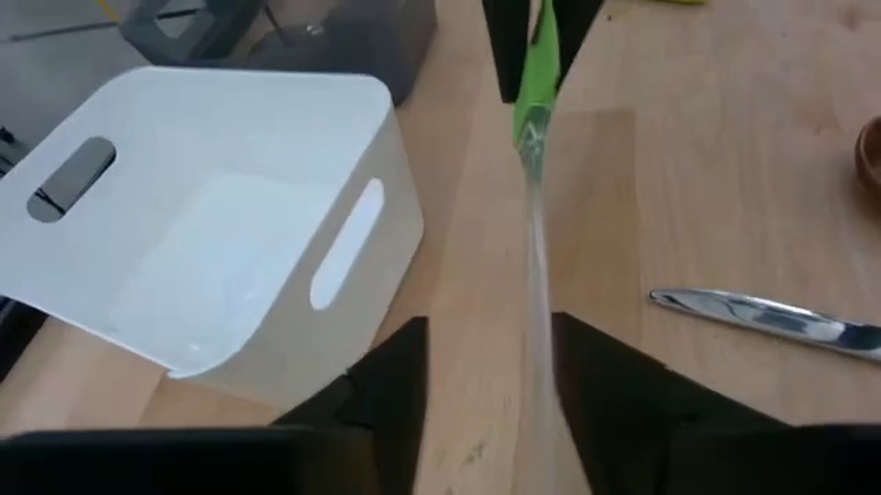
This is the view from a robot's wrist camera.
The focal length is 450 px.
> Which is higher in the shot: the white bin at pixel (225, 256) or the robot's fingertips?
The white bin at pixel (225, 256)
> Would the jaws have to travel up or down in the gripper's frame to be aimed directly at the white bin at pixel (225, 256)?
Down
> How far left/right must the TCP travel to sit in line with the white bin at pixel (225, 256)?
Left: 14.1 cm
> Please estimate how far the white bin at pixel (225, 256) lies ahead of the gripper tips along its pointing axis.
Approximately 15.0 cm
